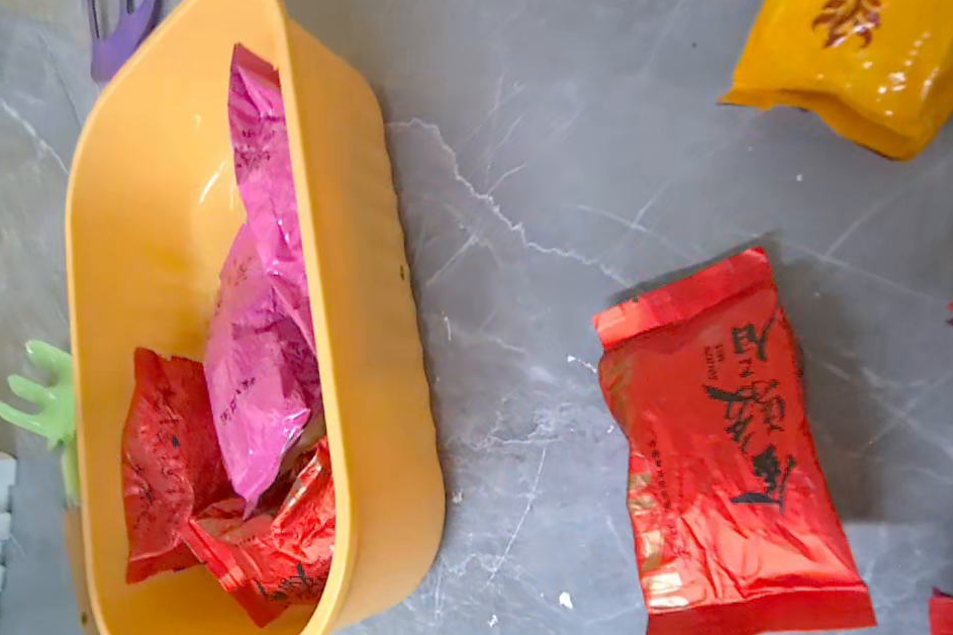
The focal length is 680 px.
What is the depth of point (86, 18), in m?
0.472
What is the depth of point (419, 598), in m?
0.268
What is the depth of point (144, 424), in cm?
29.4
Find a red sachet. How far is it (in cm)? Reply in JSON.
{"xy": [747, 567], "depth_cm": 17.1}
